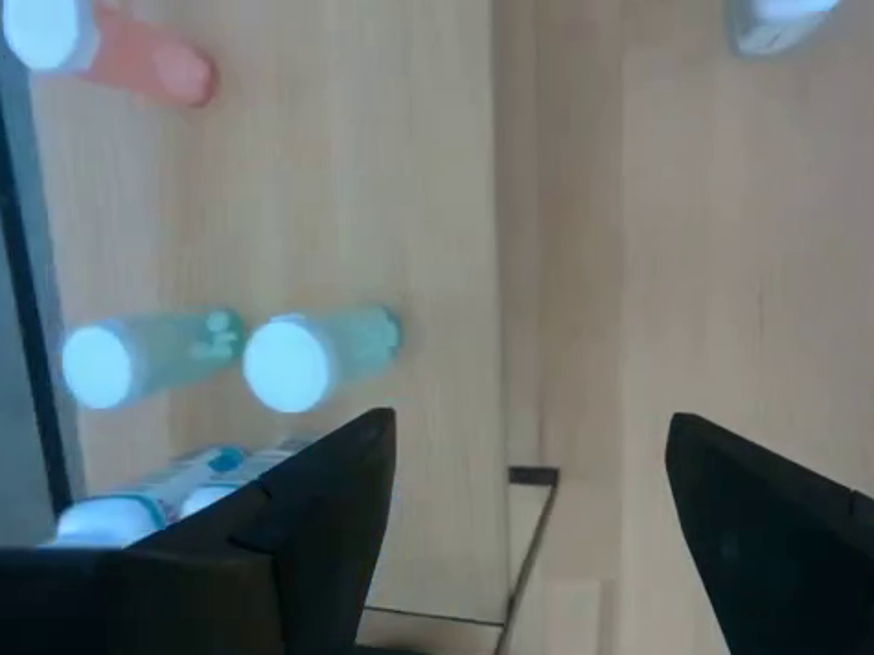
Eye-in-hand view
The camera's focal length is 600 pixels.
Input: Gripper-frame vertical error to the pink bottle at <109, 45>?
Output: 7.7 cm up.
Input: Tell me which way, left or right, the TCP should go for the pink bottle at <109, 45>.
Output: Left.
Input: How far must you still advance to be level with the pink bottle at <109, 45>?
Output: 10.1 cm.
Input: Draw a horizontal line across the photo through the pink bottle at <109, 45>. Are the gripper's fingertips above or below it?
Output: Below.
